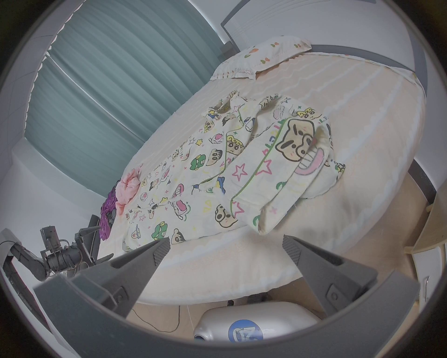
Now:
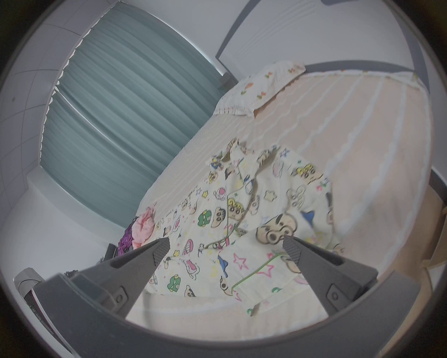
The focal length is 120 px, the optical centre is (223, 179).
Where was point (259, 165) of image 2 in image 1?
[261, 107]
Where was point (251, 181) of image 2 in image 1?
[252, 119]
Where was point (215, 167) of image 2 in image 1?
[212, 116]
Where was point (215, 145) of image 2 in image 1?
[211, 103]
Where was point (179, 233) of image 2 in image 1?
[168, 180]
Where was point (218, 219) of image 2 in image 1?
[214, 158]
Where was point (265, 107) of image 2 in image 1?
[267, 72]
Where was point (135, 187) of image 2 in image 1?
[121, 153]
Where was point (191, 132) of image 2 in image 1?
[185, 99]
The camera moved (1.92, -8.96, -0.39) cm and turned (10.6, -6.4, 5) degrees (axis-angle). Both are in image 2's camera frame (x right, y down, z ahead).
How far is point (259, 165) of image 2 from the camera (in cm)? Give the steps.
Match in image 1: (261, 107)
Lens distortion: too large to triangulate
Depth ≈ 24.9 cm
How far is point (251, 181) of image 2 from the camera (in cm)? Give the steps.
Match in image 1: (252, 119)
Lens distortion: too large to triangulate
Depth ≈ 24.9 cm
